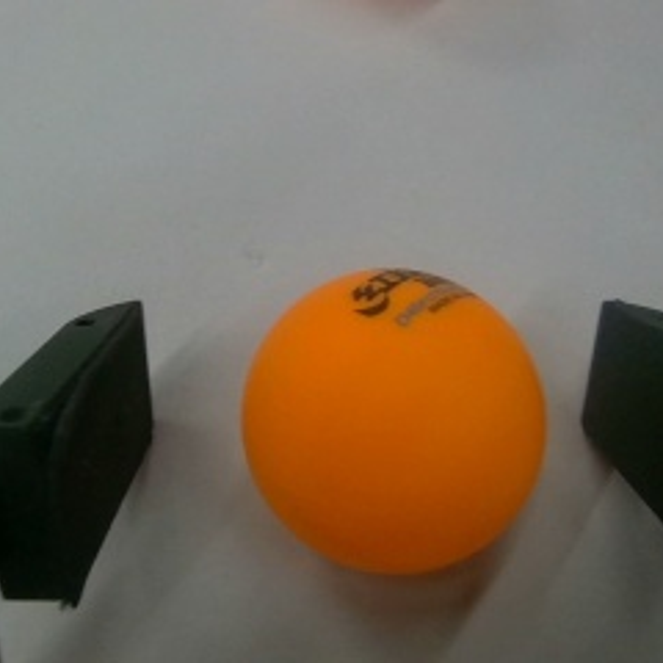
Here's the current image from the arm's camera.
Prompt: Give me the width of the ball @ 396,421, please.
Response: Approx. 38 mm

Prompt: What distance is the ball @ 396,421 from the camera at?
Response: Approx. 66 mm

